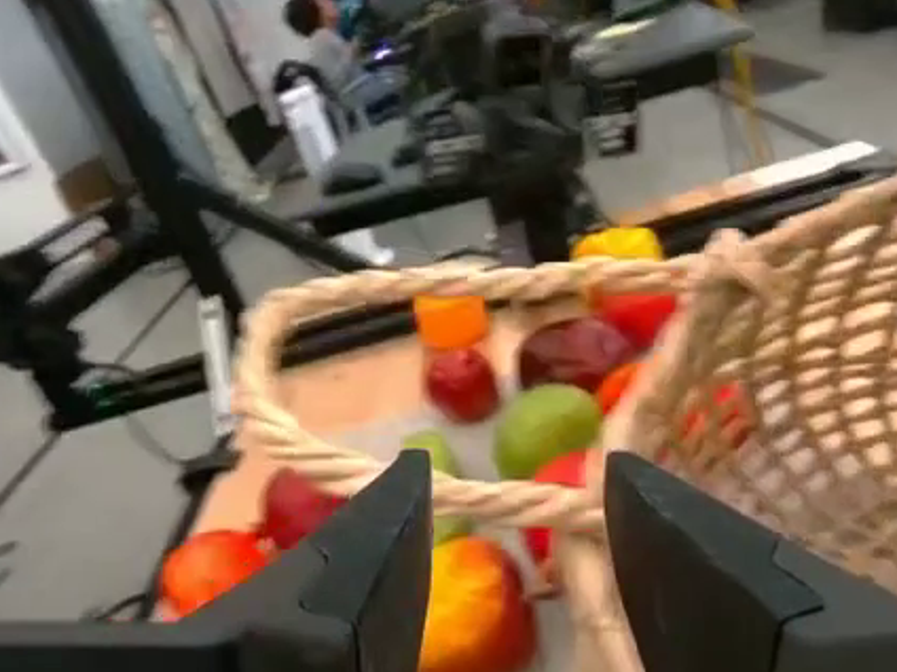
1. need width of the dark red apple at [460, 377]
0.058 metres
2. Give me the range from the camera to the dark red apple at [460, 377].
0.567 metres
